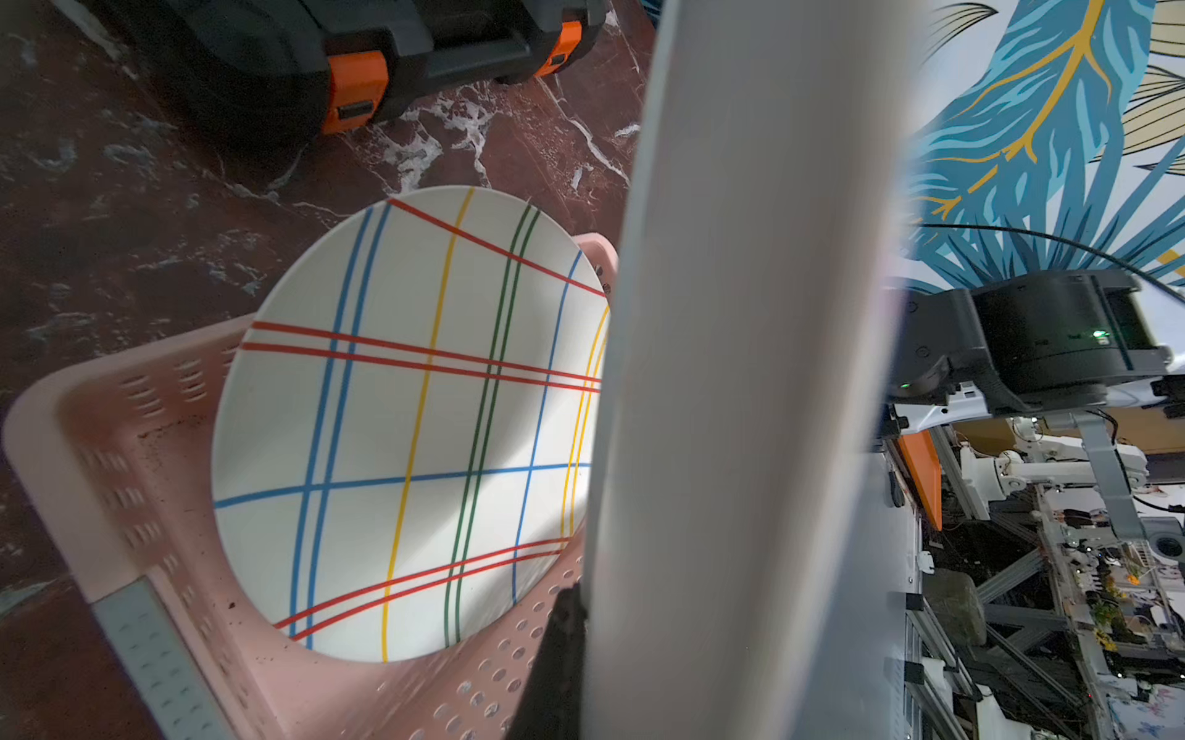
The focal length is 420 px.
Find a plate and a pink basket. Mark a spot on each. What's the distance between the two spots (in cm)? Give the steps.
Plate: pixel (405, 425), depth ~ 21.7 cm
Pink basket: pixel (108, 433), depth ~ 17.1 cm
Gap across the image ~ 10.2 cm
Depth gap = 21.7 - 17.1 = 4.6 cm
Distance = sqrt(gap across the image**2 + depth gap**2) = sqrt(10.2**2 + 4.6**2) = 11.2 cm
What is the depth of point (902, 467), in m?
0.926
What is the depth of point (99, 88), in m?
0.211
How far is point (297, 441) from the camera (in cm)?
17.8
